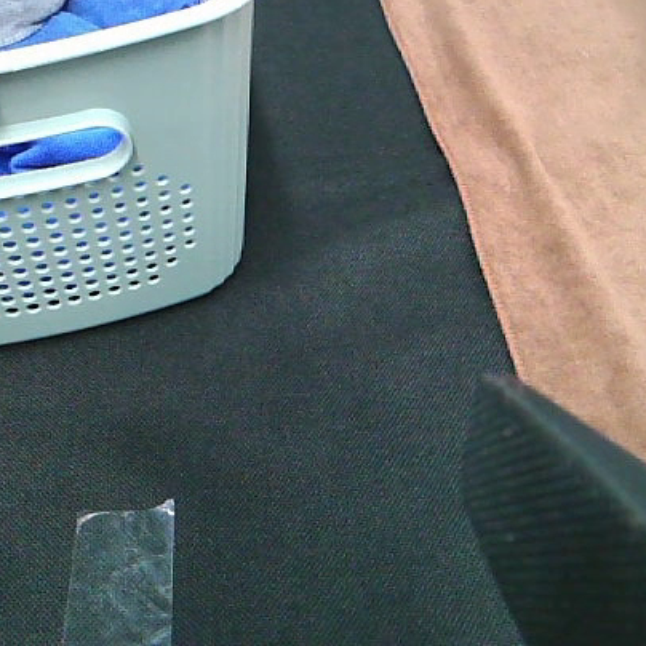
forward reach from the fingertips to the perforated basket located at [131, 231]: 240 mm
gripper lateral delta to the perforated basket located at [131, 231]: Left by 34 mm
